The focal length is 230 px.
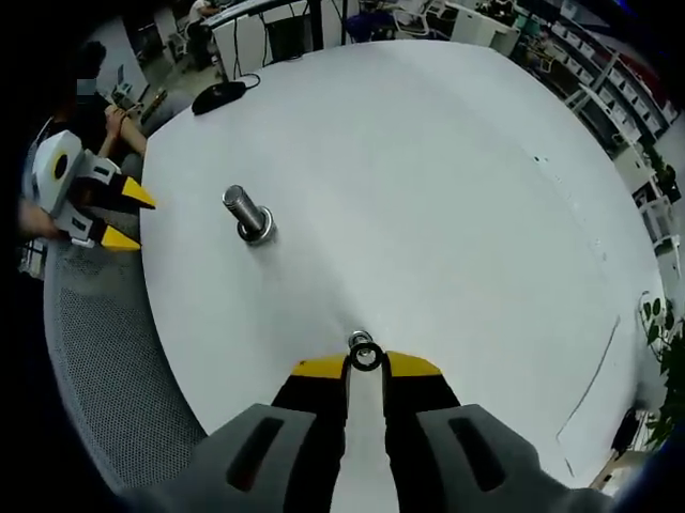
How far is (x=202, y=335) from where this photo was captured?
176mm

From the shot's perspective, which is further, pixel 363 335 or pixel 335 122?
pixel 335 122

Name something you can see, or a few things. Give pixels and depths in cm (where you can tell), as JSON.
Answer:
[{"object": "thin threaded stud", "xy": [360, 340]}, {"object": "thick bolt", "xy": [247, 214], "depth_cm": 16.6}, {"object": "seated person", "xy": [91, 97]}]

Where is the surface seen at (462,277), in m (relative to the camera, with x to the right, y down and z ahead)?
(0.104, 0.021, 0.199)

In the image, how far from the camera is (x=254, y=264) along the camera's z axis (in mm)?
200

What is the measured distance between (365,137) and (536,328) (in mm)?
305

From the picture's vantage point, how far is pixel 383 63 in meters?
0.336

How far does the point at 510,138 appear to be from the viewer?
10.73 inches

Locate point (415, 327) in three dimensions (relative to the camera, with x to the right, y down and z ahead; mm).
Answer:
(53, 63, 184)

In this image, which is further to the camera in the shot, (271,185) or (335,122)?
(335,122)

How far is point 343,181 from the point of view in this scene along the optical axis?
0.230 metres

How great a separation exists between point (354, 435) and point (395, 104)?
412mm

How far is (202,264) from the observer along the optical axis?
0.198 m

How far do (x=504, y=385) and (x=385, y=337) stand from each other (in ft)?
0.467

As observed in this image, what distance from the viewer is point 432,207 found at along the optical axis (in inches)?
8.74

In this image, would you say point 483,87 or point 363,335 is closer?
point 363,335

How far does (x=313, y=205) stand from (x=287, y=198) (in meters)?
0.030

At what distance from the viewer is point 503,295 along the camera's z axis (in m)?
0.193
